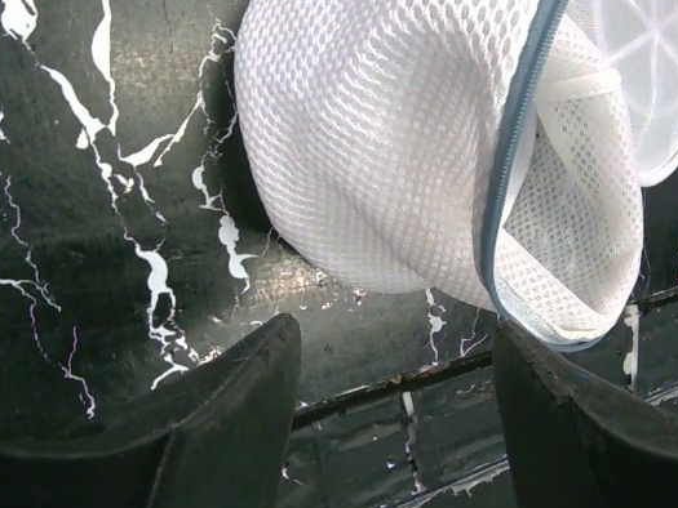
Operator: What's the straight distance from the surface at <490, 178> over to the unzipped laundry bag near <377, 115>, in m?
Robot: 0.042 m.
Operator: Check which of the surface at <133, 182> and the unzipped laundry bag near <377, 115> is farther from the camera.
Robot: The surface at <133, 182>.
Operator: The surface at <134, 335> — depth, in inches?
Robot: 9.7 in.
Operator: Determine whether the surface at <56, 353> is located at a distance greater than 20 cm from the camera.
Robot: Yes.
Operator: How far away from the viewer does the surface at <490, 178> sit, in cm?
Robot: 13.9 cm.
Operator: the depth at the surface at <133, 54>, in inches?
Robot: 9.1 in.
